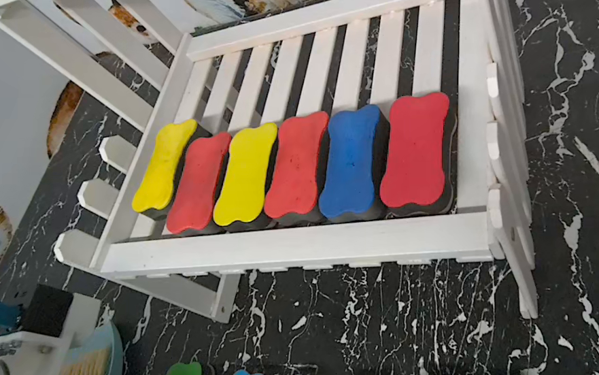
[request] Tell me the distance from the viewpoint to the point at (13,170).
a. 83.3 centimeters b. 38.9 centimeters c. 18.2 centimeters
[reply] a. 83.3 centimeters
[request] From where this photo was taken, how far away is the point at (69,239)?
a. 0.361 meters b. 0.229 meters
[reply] a. 0.361 meters
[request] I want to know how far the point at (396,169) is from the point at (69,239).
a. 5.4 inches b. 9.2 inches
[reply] b. 9.2 inches
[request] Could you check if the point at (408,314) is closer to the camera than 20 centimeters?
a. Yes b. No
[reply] b. No
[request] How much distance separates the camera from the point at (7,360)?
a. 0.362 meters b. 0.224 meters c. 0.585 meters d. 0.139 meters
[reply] a. 0.362 meters
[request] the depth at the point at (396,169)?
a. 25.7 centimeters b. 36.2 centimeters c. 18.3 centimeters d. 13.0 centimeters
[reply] a. 25.7 centimeters
